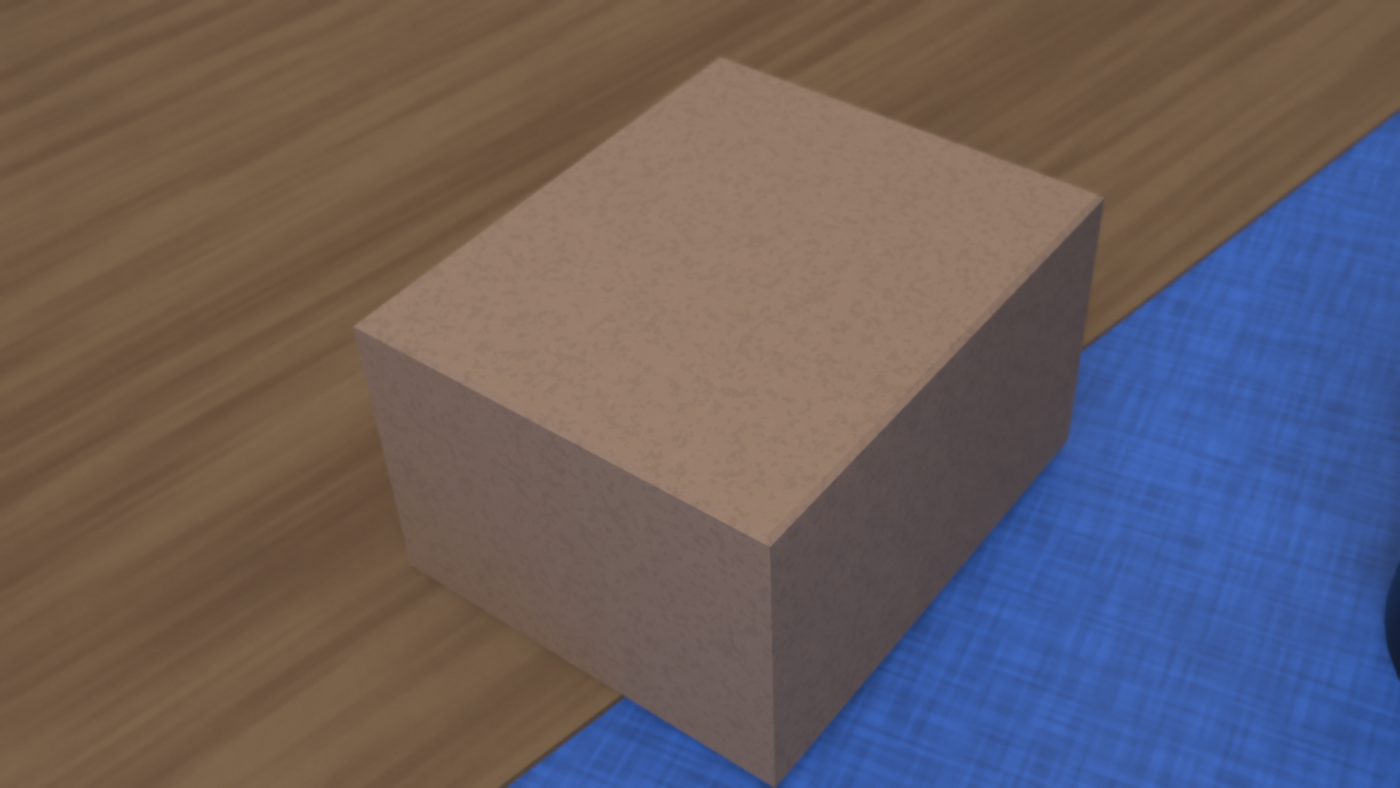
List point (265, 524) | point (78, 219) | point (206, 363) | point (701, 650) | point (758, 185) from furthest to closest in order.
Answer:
point (78, 219)
point (206, 363)
point (265, 524)
point (758, 185)
point (701, 650)

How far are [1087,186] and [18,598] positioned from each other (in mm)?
198

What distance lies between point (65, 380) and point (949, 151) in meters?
0.154

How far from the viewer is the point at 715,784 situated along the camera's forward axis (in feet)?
0.717

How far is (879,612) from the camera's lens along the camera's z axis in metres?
0.221

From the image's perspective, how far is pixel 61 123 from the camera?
0.342m

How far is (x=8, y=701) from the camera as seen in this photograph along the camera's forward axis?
23.2cm

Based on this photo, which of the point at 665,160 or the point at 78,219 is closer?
the point at 665,160

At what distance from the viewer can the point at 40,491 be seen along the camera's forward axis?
263 millimetres

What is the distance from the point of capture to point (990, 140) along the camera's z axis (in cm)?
32.3

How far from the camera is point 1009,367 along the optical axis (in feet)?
0.736

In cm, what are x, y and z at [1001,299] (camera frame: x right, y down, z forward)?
(3.9, -1.2, 21.3)

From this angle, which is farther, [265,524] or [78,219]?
[78,219]

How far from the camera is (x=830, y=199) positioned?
0.230 m

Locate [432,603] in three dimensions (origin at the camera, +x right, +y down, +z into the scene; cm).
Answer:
(-3.9, 3.1, 24.2)

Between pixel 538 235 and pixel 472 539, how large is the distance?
43 millimetres

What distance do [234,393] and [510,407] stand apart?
0.094 metres
